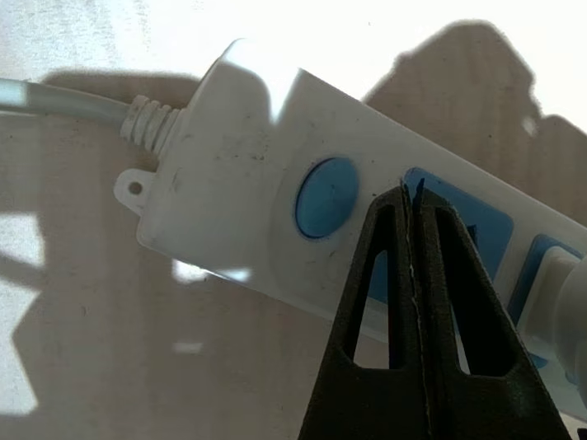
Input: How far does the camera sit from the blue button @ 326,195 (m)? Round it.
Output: Approx. 0.15m.
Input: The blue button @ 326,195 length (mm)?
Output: Approx. 23mm.
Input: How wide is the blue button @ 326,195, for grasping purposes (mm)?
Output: Approx. 15mm.
